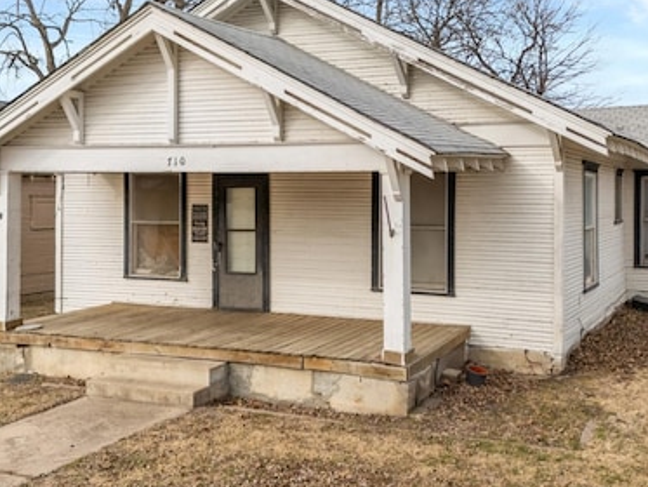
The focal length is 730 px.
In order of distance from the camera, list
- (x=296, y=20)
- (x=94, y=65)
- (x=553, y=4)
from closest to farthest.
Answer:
1. (x=94, y=65)
2. (x=296, y=20)
3. (x=553, y=4)

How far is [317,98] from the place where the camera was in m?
6.96

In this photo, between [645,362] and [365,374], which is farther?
[645,362]

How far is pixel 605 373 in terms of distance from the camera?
840 cm

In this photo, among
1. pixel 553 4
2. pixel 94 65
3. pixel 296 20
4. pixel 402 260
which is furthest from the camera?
pixel 553 4

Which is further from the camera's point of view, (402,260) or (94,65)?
(94,65)

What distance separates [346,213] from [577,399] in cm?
360

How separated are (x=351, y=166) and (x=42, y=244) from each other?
11360 mm

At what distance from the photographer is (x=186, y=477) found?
17.9 feet

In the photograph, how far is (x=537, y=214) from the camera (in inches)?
329

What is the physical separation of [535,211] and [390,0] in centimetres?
1743

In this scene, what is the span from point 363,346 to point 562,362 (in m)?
2.43

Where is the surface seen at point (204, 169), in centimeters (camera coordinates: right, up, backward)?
(-127, 79, -789)

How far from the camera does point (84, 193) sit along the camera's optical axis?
11.0 meters

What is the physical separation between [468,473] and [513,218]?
3.85 meters

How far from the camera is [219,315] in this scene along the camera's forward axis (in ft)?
31.8

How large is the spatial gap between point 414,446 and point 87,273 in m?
6.63

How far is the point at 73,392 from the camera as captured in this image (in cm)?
804

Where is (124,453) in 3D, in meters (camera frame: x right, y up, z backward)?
(-1.60, -1.68, -6.05)

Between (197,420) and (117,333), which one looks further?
(117,333)

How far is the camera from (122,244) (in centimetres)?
1079

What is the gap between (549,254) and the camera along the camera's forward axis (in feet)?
27.3

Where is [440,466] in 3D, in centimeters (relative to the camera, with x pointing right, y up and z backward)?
(89, -169, -559)
